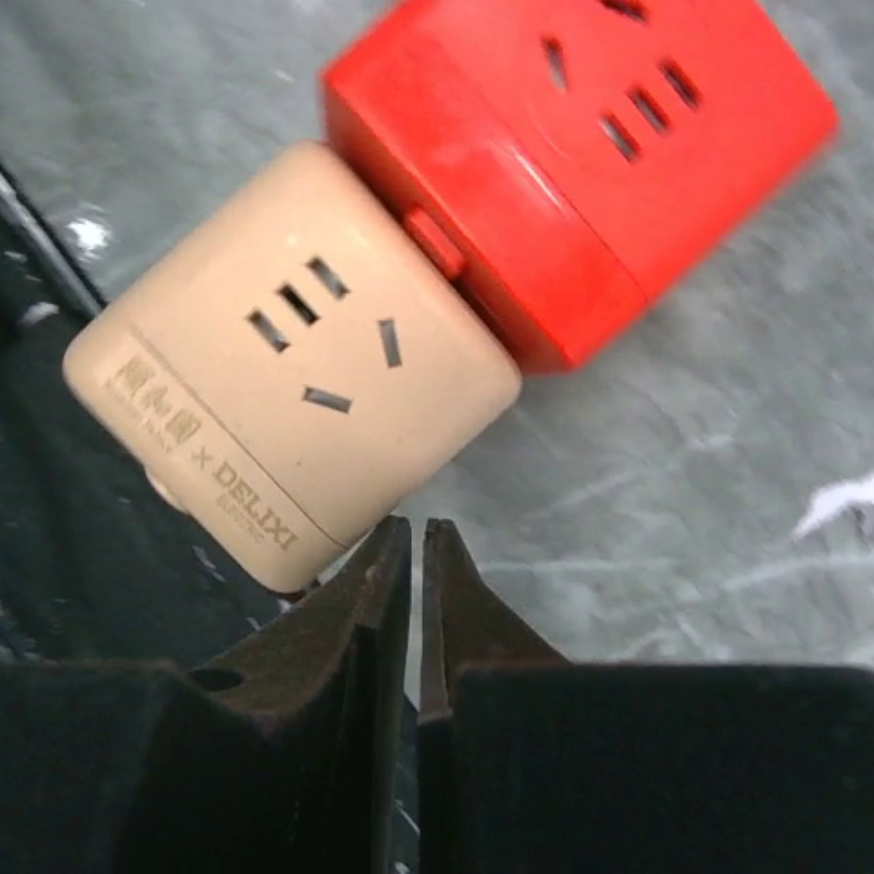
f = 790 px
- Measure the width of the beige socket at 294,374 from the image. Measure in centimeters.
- 5.6cm
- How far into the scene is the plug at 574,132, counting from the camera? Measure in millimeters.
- 115mm
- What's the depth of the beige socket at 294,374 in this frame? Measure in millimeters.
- 124mm
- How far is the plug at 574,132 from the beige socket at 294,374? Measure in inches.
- 2.2in
